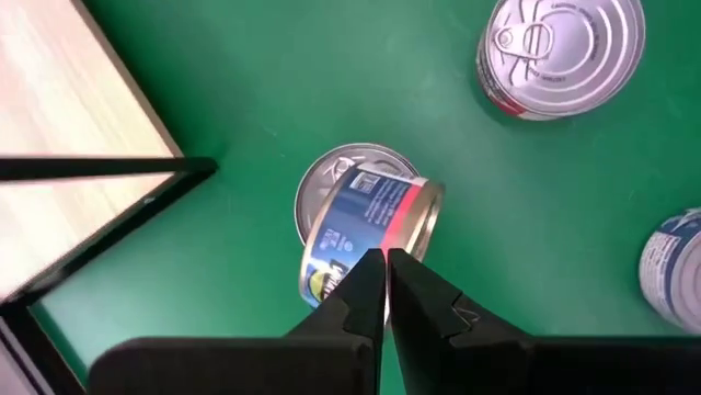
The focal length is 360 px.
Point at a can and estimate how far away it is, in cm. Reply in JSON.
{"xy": [670, 259], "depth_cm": 21.5}
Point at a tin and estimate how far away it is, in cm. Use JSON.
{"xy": [336, 160], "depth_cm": 22.2}
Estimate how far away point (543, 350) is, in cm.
3.5
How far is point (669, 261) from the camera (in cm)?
21.5
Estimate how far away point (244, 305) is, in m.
0.275
